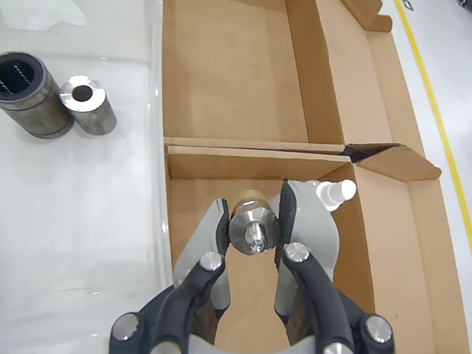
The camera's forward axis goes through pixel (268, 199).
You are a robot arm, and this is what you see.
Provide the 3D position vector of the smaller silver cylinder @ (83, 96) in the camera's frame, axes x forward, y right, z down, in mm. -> 221, -175, -102
